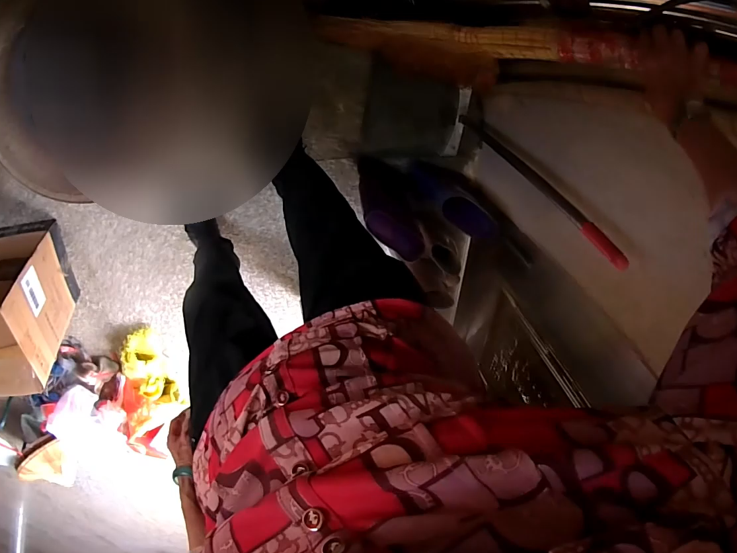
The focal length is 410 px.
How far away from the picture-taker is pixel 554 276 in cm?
89.9

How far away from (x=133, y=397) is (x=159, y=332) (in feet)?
0.885

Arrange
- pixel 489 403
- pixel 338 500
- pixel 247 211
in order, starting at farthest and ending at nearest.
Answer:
pixel 247 211
pixel 489 403
pixel 338 500

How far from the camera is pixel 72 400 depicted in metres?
1.061

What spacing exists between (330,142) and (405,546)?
98.0cm

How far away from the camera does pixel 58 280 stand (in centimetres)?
88.0

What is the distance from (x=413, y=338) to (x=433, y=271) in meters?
0.816

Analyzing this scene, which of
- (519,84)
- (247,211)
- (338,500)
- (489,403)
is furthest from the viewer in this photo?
(247,211)

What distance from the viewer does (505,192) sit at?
1.038 meters

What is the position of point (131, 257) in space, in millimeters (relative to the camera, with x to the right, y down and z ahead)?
(-683, -58, 1030)

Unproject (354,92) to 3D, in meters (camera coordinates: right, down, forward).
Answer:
(-0.038, -0.451, 0.927)

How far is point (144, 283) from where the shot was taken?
3.563 feet

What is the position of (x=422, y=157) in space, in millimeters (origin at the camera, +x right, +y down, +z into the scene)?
(144, -323, 1065)

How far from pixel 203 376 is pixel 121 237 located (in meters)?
0.733

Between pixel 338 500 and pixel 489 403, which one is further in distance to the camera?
pixel 489 403

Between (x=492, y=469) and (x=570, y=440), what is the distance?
0.144ft

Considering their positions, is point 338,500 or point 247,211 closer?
point 338,500

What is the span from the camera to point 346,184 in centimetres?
109.2

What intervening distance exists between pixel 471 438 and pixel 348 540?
79mm

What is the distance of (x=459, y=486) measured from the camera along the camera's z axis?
0.156 metres

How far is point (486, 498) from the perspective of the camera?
0.495 feet

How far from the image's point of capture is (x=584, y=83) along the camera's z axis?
617mm

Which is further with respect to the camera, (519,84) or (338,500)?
(519,84)
